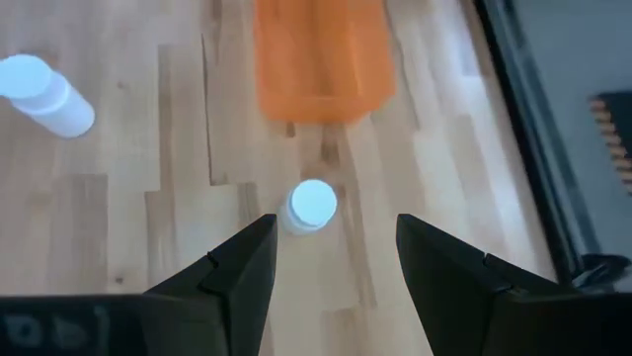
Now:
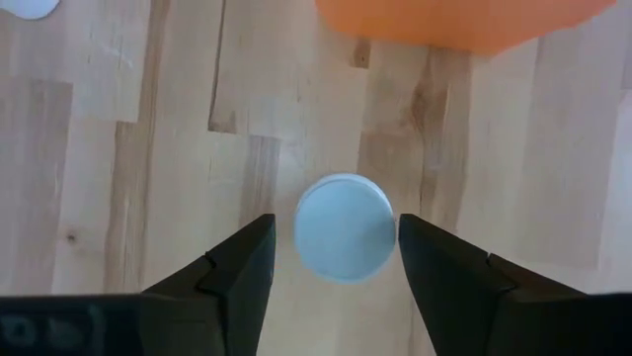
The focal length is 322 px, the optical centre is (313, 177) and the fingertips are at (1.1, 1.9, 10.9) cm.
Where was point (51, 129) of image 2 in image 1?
[93, 205]
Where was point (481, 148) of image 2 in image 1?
[361, 168]
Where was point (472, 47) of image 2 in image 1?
[343, 120]
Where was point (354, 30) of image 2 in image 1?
[282, 118]
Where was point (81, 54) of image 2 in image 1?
[111, 153]
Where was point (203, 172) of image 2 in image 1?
[211, 213]
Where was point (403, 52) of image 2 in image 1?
[310, 127]
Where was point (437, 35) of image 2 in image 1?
[326, 116]
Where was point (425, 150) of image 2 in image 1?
[334, 172]
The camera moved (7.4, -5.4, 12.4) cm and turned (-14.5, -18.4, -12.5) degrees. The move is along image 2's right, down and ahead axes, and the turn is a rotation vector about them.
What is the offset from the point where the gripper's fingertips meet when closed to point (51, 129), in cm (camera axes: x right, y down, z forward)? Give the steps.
Same point in image 1: (93, 205)
Lens distortion: small
Without the rotation = (93, 205) rotated by (14.5, 18.4, 12.5) degrees = (225, 92)
Parallax in x = 225 - 51 = 174 px
Pixels from centre = 225 - 313 = -88 px
Depth = (focal length * move right - pixels from centre * move ahead) / parallax = (322 * 7.4 - (-88) * 12.4) / 174 = (2382.8 - (-1091.2)) / 174 = 3474 / 174 = 20.0 cm
Right of the camera ≈ -16.5 cm
Down from the camera ≈ -3.0 cm
Offset = (right, down, depth) - fingertips = (-16.5, -3.0, 20.0) - (1.1, 1.9, 10.9) = (-17.6, -4.9, 9.1) cm
If I closed now, would that point be between the fingertips? no
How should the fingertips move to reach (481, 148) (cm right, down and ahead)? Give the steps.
Same point in image 1: (361, 168)
Lens distortion: small
Without the rotation = (361, 168) rotated by (14.5, 18.4, 12.5) degrees = (491, 103)
Parallax in y = 103 - 148 = -45 px
Pixels from centre = 103 - 177 = -74 px
Depth = (focal length * move down - pixels from centre * move ahead) / parallax = (322 * (-5.4) - (-74) * 12.4) / (-45) = (-1738.8 - (-917.6)) / (-45) = -821.2 / (-45) = 18.2 cm
Right of the camera ≈ 9.6 cm
Down from the camera ≈ -1.6 cm
Offset = (right, down, depth) - fingertips = (9.6, -1.6, 18.2) - (1.1, 1.9, 10.9) = (8.5, -3.5, 7.3) cm
If I closed now, would that point be between the fingertips? no
